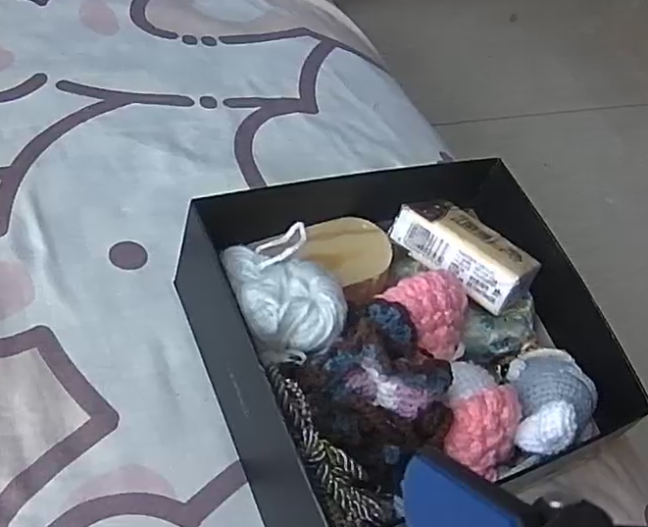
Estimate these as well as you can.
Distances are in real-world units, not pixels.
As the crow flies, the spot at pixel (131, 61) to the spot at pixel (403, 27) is 21.6 inches.
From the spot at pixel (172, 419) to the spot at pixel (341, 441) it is 3.4 inches.
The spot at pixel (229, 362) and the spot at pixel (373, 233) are 4.7 inches apart.
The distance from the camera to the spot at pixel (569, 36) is 43.5 inches.
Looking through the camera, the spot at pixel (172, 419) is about 13.7 inches away.
